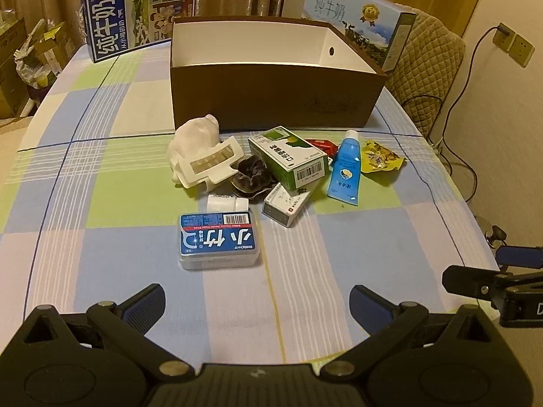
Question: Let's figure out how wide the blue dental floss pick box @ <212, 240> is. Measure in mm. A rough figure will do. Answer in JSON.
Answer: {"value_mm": 81}

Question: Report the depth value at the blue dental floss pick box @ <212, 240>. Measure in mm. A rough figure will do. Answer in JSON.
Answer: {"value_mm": 285}

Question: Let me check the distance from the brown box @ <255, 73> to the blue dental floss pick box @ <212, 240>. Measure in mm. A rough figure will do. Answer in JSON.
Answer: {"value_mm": 233}

